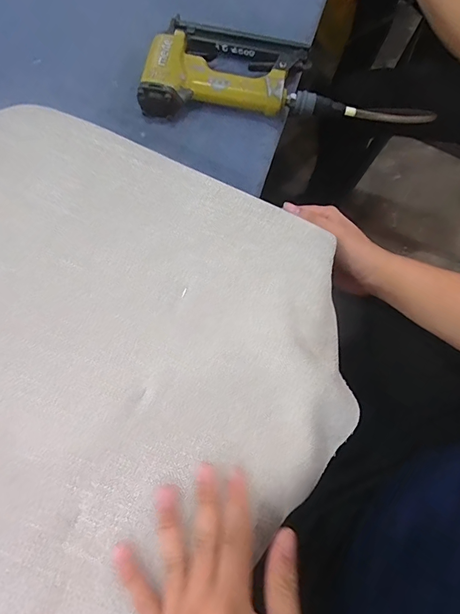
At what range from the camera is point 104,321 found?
34.4 centimetres

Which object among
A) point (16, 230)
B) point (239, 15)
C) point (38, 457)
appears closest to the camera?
point (38, 457)

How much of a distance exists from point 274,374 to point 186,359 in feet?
0.262

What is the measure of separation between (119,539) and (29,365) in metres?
0.159

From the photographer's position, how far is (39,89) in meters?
0.509

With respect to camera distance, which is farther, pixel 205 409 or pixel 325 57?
pixel 325 57

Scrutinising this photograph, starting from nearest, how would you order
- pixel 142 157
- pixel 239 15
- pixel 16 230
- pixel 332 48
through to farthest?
pixel 16 230 < pixel 142 157 < pixel 239 15 < pixel 332 48

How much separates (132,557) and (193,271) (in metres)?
0.243

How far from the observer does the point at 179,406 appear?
337 millimetres

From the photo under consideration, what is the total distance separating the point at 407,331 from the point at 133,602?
1.358 ft

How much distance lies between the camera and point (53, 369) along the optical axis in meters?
0.328

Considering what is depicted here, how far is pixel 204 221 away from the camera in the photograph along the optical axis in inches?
15.18

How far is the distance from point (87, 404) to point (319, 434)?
0.664 ft

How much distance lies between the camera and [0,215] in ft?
1.165

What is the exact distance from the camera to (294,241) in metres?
0.397

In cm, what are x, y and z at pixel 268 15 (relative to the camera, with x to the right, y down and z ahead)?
(5.3, -39.9, 53.1)

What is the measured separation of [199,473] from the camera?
31.7cm

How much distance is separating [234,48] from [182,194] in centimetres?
25.7

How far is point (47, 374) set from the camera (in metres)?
0.327

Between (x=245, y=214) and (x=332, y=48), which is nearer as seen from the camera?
(x=245, y=214)

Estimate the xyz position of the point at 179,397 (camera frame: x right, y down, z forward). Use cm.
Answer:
(-4.4, 7.9, 33.9)

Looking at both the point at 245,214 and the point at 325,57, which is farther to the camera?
the point at 325,57

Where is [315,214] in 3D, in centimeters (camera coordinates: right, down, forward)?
(10.0, -10.8, 45.0)
